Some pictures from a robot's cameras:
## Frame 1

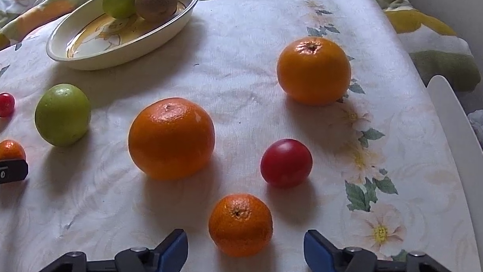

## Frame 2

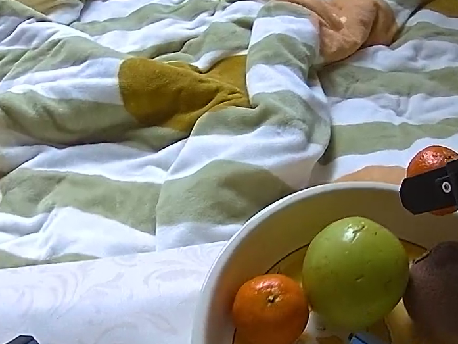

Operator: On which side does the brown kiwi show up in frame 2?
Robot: right
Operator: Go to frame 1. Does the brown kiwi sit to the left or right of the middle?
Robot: left
